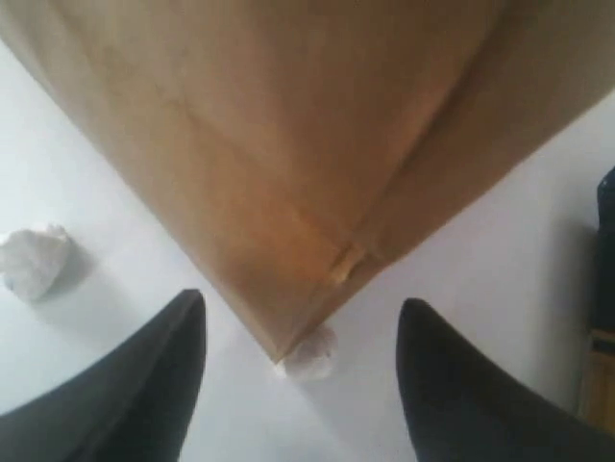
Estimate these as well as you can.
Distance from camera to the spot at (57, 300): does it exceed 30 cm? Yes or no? no
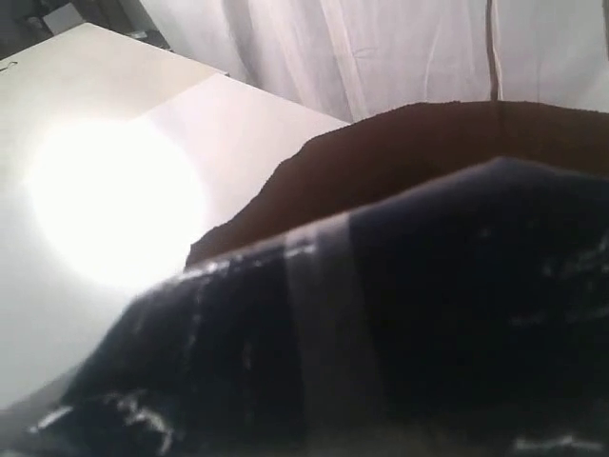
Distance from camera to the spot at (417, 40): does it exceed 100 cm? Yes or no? no
